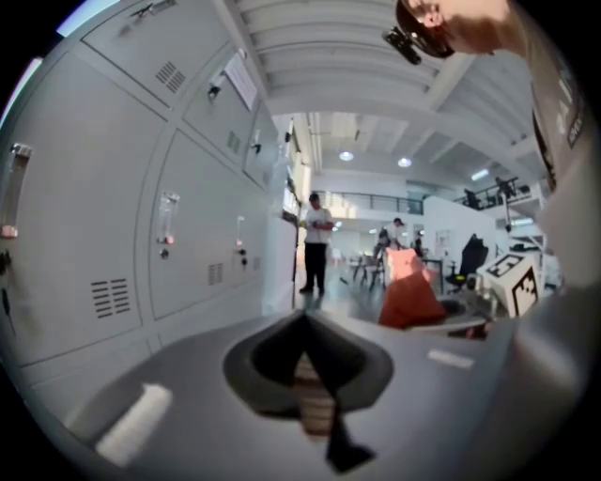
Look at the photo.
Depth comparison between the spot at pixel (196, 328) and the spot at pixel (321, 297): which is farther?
The spot at pixel (321, 297).
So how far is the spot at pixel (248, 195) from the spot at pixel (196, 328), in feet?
Approximately 1.7 feet.
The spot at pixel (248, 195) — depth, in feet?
Approximately 1.8 feet.
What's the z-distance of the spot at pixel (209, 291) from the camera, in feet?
Approximately 1.2 feet.
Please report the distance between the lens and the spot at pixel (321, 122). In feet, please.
Approximately 13.6 feet.
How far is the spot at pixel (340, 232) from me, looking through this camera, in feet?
Approximately 18.7 feet.
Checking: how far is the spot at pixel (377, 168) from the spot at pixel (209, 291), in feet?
Approximately 24.4 feet.
